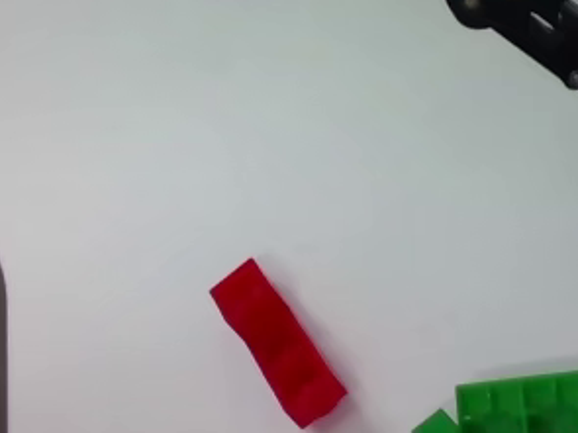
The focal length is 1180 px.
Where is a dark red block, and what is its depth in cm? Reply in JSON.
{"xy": [304, 383], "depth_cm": 30.7}
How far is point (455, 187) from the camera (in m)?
0.332
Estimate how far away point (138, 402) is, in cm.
32.8
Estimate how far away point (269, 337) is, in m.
0.317
